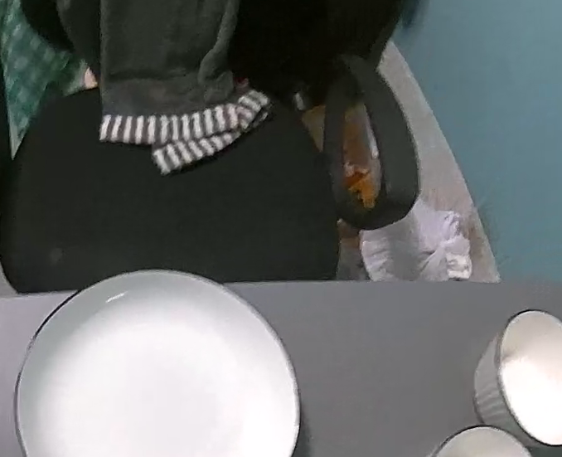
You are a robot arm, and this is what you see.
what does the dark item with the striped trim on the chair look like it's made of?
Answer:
soft fabric
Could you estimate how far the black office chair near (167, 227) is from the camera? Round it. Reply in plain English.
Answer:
Roughly 66 cm from the viewpoint.
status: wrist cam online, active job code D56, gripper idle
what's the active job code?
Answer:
D56
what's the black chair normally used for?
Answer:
sitting on
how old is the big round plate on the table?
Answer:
can't tell from the photo
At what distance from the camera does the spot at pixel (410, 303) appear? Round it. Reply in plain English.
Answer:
Roughly 42 cm.
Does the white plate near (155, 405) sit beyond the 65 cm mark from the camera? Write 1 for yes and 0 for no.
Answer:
0
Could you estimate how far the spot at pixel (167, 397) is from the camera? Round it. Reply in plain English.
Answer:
32 cm.
